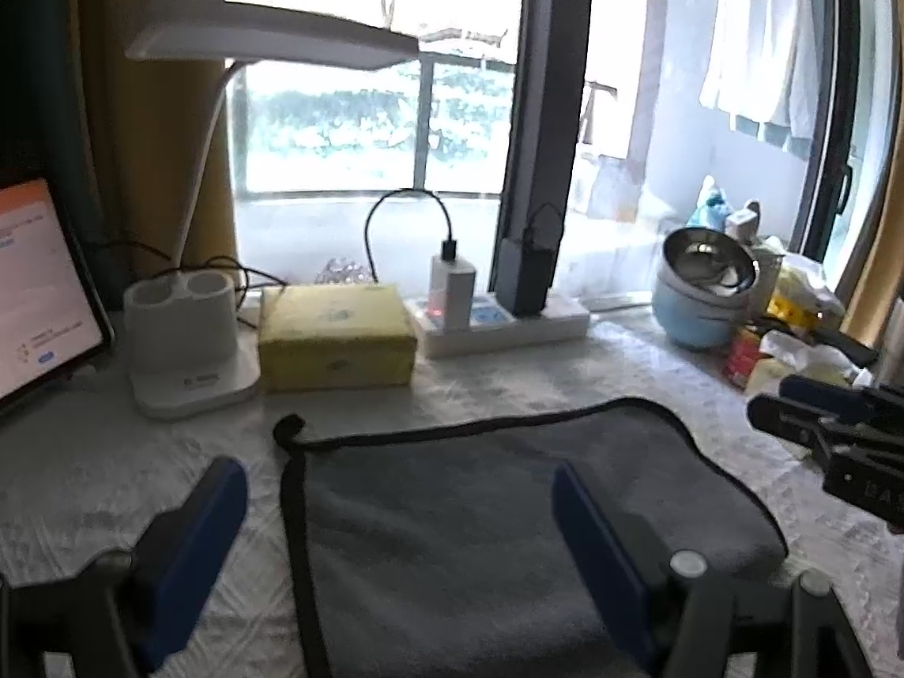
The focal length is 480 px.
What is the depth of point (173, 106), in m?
0.35
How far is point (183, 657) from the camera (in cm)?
17.7
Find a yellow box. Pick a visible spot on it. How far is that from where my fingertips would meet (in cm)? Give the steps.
Where the fingertips would meet: at (393, 468), depth ≈ 13.1 cm
Yellow box: at (326, 334), depth ≈ 35.8 cm
Ahead = object depth - fingertip depth = 35.8 - 13.1 = 22.7 cm
Right of the fingertips ≈ -5.0 cm
Down from the fingertips ≈ -4.0 cm
Distance = √(ahead² + right² + down²) = √(22.7² + (-5.0)² + (-4.0)²) = 23.6 cm
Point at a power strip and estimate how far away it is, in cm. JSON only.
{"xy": [563, 320], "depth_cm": 47.4}
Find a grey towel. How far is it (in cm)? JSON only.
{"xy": [436, 581], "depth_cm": 22.2}
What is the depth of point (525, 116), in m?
0.57
